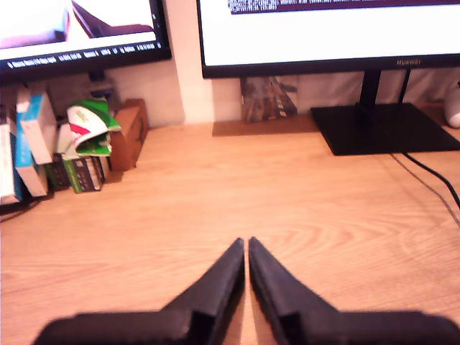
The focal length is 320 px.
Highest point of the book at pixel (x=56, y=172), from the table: 48 mm.
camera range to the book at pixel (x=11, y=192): 361 mm.
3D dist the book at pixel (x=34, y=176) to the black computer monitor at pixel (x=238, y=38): 301 mm.
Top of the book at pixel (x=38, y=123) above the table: 104 mm.
